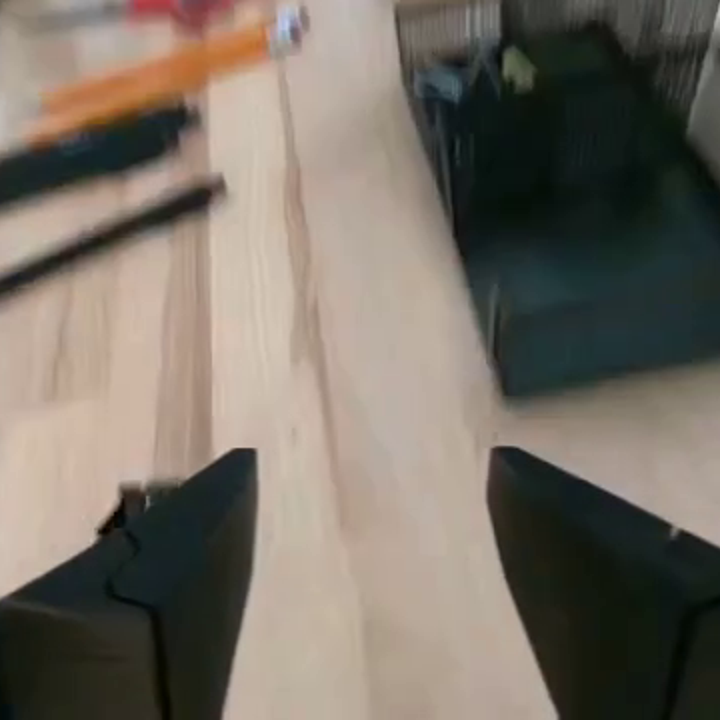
(1) Relative to my gripper, is the black organizer near (637, 227) on the left or the right?
Solution: To grasp the black organizer near (637, 227), the jaws have to slide right.
(2) how far do I still have to push forward to be even with the black organizer near (637, 227)
Report lengths in cm.
Solution: Looking down the gripper's axis, the fingertips are behind the black organizer near (637, 227) by 15.9 cm.
(3) How far above or below the gripper's pointing line does the black organizer near (637, 227) sit in the in-hand camera? Report lengths in cm.
Solution: Relative to where the jaws point in the wrist view, the black organizer near (637, 227) is 1.7 cm up.
